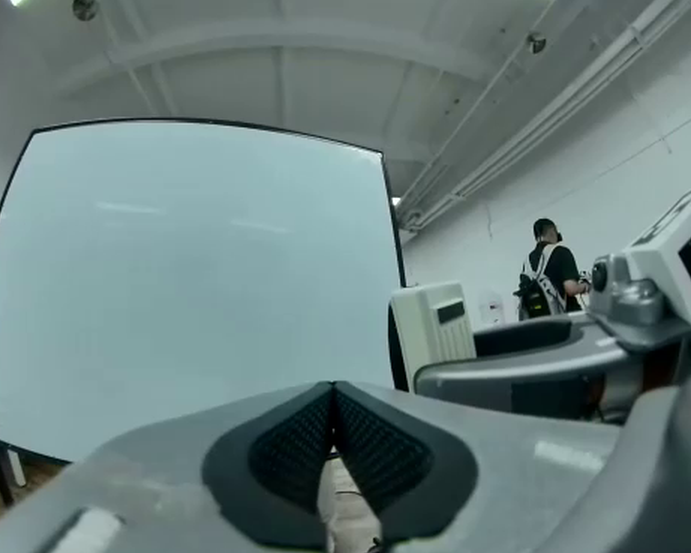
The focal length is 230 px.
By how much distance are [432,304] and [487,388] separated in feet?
0.159

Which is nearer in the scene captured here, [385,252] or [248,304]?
[248,304]

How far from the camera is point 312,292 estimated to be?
584 millimetres

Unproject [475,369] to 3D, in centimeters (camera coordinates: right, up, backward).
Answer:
(5.9, -4.2, -9.2)

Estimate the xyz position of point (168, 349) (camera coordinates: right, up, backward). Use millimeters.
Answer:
(-393, -173, -412)

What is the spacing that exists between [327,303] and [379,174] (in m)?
0.500

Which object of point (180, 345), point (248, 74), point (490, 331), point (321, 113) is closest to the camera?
point (490, 331)

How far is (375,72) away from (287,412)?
3.040 m

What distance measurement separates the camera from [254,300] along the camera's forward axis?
51.7 centimetres

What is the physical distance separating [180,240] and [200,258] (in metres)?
0.068

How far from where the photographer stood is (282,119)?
252.8 cm

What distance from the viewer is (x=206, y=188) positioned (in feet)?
1.642

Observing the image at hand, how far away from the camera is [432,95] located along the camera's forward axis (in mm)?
2232

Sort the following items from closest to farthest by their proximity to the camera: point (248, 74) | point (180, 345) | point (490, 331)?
point (490, 331)
point (180, 345)
point (248, 74)

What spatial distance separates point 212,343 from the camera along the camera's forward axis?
1.506ft

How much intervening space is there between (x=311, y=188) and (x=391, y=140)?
299.7cm

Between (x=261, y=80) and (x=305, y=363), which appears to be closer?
(x=305, y=363)

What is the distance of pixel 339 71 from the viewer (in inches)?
77.29

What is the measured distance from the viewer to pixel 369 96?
2.299 meters

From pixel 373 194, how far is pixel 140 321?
2.499ft

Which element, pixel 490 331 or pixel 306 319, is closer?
pixel 490 331

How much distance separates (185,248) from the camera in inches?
18.13

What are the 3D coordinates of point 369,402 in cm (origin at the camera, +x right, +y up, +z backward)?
(1.0, -5.0, -8.4)
